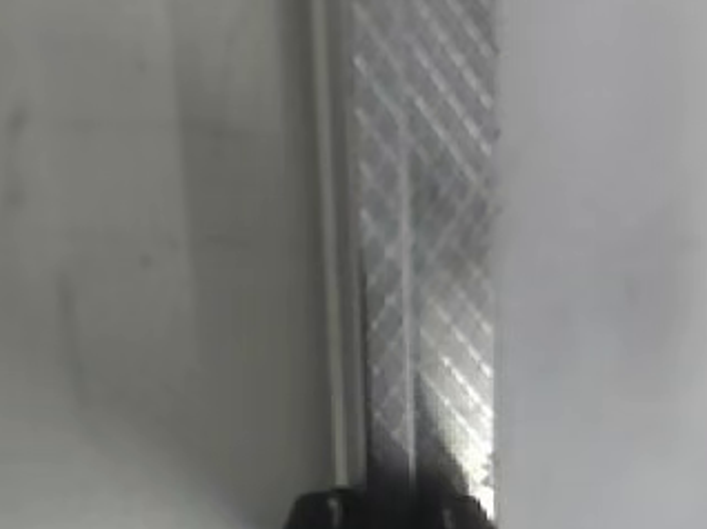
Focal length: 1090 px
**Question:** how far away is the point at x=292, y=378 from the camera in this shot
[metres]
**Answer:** 0.113

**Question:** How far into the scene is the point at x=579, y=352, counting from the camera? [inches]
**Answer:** 4.7

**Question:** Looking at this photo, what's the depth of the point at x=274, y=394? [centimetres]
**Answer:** 11.3

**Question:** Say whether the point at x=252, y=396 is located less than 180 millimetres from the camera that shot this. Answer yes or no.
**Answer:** Yes

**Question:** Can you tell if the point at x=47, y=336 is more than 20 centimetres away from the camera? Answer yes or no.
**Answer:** No

